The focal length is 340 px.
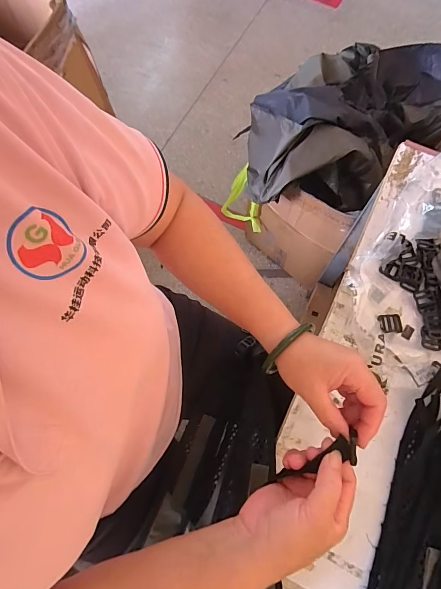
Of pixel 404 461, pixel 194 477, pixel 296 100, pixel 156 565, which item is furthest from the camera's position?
pixel 296 100

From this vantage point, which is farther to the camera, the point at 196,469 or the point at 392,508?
the point at 196,469

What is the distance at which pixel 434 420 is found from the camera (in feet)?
1.38

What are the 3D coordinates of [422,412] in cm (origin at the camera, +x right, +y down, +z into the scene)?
(26.2, 15.0, 42.7)

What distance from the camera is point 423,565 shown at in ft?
1.19

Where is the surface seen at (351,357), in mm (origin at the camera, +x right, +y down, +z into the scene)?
(124, 58, 312)

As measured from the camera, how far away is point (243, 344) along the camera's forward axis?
0.51 m

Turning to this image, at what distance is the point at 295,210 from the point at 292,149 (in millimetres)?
184

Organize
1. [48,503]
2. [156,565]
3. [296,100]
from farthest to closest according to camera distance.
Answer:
[296,100], [156,565], [48,503]

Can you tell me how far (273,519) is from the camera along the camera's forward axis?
0.29 m

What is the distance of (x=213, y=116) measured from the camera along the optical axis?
1.53 m

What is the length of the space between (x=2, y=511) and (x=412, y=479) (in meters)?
0.42

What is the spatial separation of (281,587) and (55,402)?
355 millimetres

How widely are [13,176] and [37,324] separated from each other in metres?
0.09

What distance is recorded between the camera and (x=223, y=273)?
357mm

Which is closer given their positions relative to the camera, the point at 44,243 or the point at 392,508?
the point at 44,243

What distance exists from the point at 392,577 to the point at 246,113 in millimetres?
1586

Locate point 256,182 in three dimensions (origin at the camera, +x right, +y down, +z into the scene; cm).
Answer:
(9.7, -29.0, 87.3)

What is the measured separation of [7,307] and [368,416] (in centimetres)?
29.4

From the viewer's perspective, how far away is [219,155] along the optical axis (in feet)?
4.79

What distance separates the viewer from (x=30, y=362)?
214 millimetres

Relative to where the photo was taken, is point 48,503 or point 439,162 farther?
point 439,162

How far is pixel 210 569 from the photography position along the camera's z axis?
28.5 cm
